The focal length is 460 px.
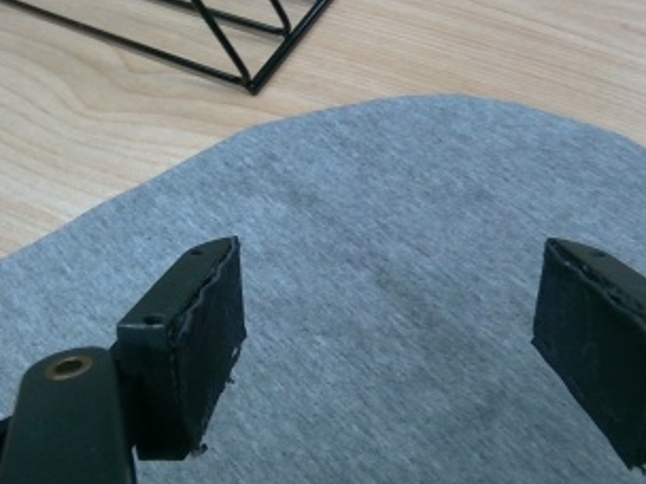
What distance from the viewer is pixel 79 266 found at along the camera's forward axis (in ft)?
0.509

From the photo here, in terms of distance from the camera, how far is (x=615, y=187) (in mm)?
150

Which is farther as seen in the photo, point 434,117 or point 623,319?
point 434,117

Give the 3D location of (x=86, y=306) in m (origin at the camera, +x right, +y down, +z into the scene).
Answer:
(-0.074, 0.020, 0.149)

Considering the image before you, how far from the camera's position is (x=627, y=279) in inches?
2.96

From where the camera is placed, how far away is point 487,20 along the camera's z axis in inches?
7.92

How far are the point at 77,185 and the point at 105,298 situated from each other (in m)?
0.052

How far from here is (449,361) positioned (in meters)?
0.130

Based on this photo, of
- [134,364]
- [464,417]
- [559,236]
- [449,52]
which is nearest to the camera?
[134,364]

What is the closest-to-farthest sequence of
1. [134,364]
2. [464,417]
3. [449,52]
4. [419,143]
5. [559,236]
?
[134,364]
[464,417]
[559,236]
[419,143]
[449,52]

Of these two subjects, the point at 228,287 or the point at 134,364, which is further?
the point at 228,287

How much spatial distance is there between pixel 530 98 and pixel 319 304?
11.8cm

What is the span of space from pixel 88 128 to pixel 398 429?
0.538 ft

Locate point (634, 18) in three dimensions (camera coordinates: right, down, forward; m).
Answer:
(0.138, -0.099, 0.194)

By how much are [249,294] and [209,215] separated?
0.109 feet

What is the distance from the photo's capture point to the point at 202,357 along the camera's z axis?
0.078m

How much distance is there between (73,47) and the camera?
215mm

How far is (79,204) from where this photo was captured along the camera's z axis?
0.173 meters

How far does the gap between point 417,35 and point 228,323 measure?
0.537 ft

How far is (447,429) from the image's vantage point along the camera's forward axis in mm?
121

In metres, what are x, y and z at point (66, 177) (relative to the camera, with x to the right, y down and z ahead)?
(-0.096, -0.025, 0.179)

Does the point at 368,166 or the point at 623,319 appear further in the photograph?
the point at 368,166
